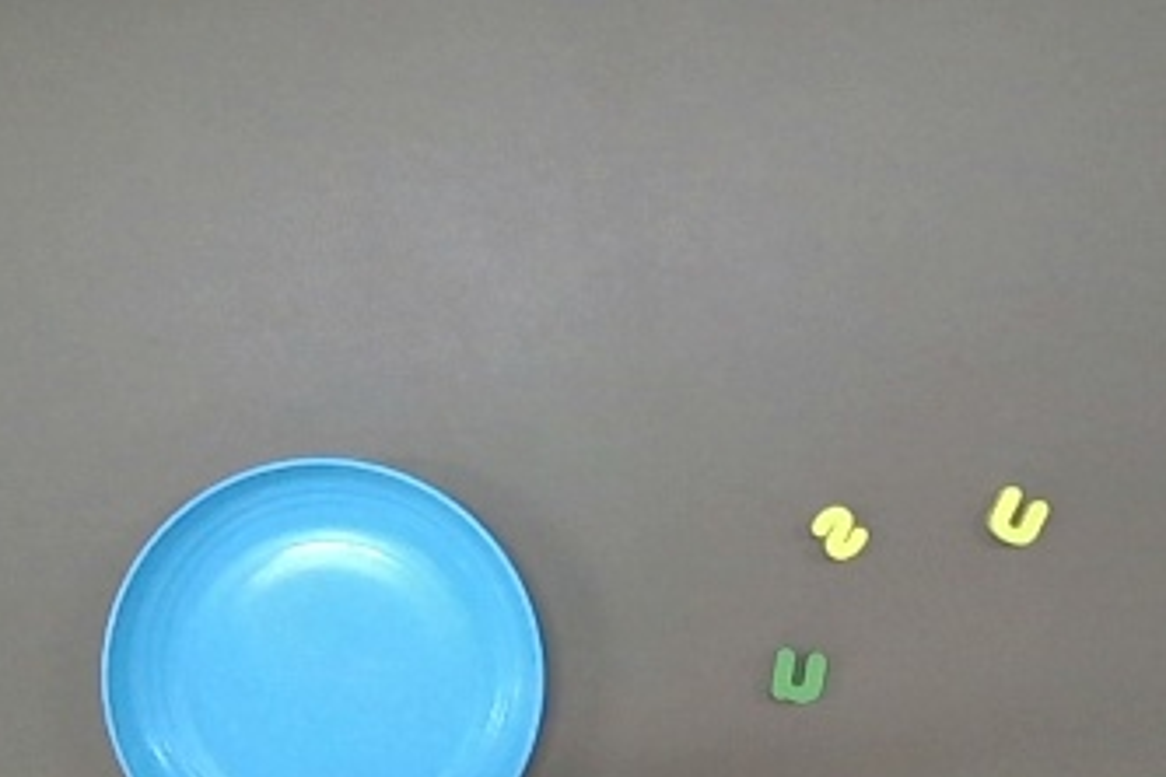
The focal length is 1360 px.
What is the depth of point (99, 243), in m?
0.623
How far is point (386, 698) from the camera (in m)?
0.626
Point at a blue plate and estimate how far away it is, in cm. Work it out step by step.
Position in the image: (320, 677)
Endpoints: (103, 679), (544, 679)
Size in the image = 544 - 103 = 441 px
Actual size: about 19.9 cm
Distance from the camera = focal length * actual size / size in the image = 1360 * 19.9 / 441 = 61.4 cm
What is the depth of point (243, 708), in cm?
62.5
